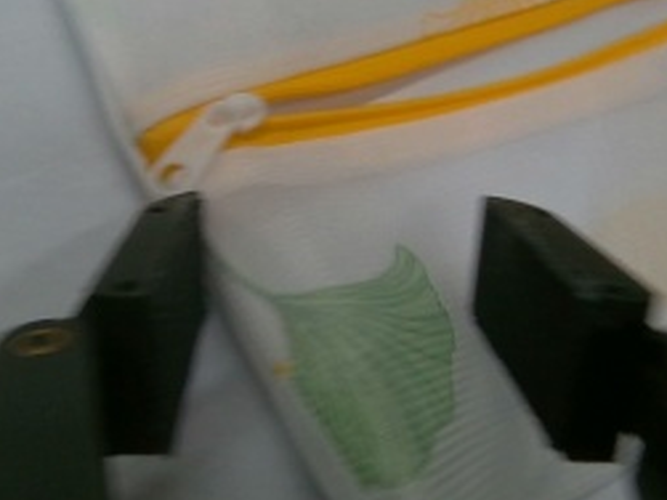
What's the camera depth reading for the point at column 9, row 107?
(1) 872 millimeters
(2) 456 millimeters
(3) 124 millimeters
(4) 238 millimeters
3
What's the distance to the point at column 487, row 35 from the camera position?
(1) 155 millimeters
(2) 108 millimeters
1
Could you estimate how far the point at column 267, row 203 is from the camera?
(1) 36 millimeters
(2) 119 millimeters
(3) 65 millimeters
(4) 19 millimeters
2
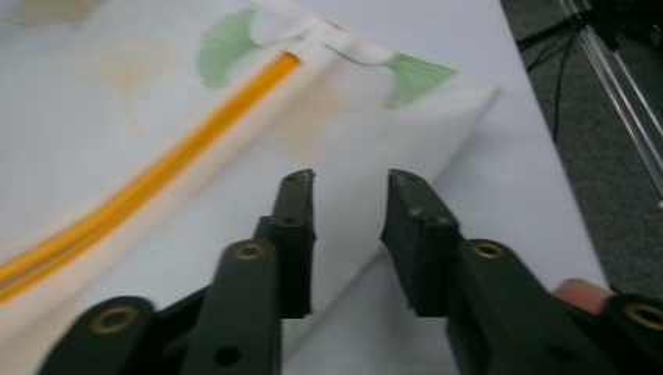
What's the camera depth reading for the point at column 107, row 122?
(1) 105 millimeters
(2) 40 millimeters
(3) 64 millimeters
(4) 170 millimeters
4
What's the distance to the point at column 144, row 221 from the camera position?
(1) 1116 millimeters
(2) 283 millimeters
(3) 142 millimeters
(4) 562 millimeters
3
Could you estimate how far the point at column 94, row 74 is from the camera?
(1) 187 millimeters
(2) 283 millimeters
1
